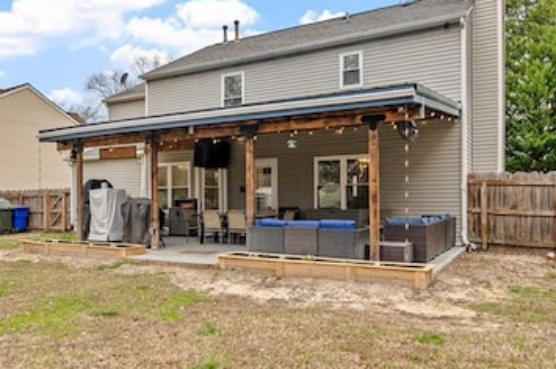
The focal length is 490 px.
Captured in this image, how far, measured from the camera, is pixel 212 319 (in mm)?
5434

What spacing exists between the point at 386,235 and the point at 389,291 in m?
1.78

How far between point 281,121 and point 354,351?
561 centimetres

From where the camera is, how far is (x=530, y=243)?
10.9 metres

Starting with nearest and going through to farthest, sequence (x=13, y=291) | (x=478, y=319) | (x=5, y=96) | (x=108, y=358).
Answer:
(x=108, y=358) → (x=478, y=319) → (x=13, y=291) → (x=5, y=96)

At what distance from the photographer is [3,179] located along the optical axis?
73.0 ft

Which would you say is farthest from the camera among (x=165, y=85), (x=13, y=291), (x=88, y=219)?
(x=165, y=85)

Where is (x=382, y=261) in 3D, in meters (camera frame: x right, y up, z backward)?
(1.68, -1.28, -8.25)

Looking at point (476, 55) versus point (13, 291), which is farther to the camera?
point (476, 55)

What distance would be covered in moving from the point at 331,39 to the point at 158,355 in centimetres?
1004

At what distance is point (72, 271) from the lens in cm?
853

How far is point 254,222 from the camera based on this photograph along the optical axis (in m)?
9.13

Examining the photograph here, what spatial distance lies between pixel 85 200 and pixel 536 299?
9.14 m

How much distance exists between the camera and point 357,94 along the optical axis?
332 inches

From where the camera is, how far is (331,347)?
4558 mm

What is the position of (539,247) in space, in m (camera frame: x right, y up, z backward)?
(5.31, -1.32, -10.80)

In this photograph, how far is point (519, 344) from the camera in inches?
190

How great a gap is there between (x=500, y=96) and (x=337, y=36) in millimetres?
3981

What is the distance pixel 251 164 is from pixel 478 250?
17.8ft

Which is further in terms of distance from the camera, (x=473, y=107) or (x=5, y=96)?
(x=5, y=96)

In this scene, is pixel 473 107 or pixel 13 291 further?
pixel 473 107

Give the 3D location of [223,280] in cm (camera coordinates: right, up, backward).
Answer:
(-90, -155, -779)

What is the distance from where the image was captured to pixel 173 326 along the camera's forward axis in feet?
16.9
